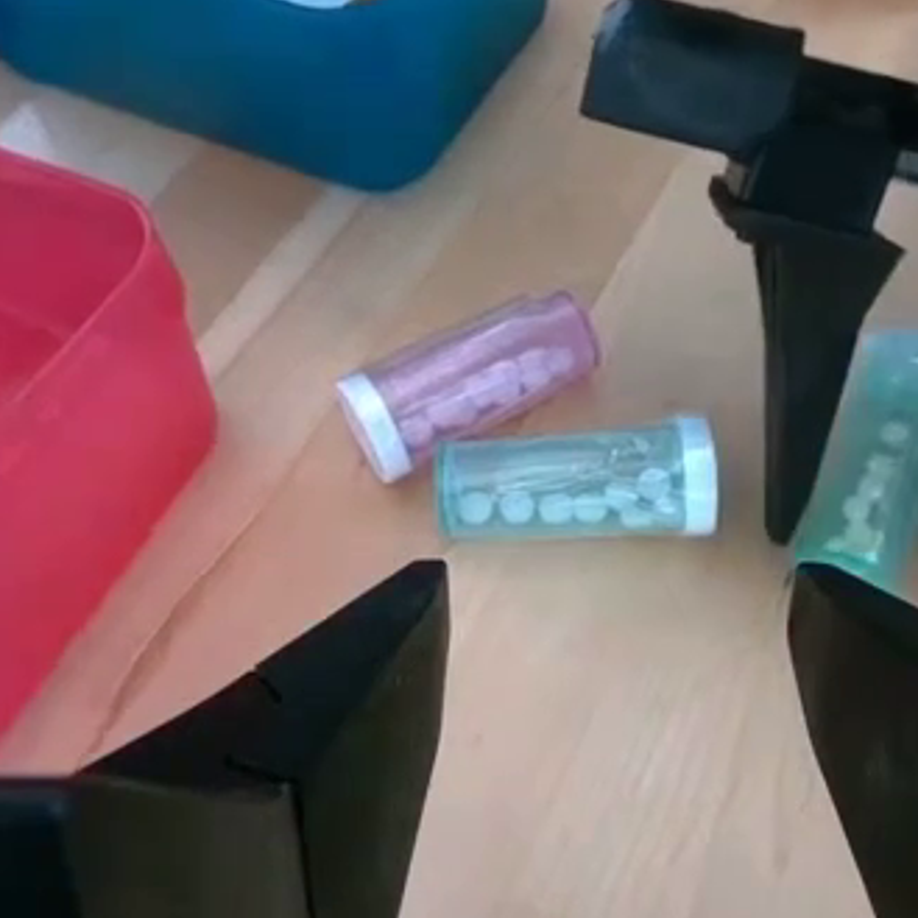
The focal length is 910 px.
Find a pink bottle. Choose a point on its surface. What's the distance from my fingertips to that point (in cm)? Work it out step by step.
Where the fingertips would meet: pixel (619, 620), depth ~ 11.0 cm
Pink bottle: pixel (486, 369), depth ~ 22.0 cm
Forward = object depth - fingertip depth = 22.0 - 11.0 = 11.0 cm
Right of the fingertips ~ -2.2 cm
Down from the fingertips ~ -4.2 cm
Total distance = sqrt(forward**2 + right**2 + down**2) = sqrt(11.0**2 + (-2.2)**2 + (-4.2)**2) = 12.0 cm
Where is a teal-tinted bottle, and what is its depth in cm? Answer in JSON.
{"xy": [908, 386], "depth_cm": 22.4}
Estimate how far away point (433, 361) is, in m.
0.222
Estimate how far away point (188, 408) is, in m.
0.215
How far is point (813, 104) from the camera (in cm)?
15.8
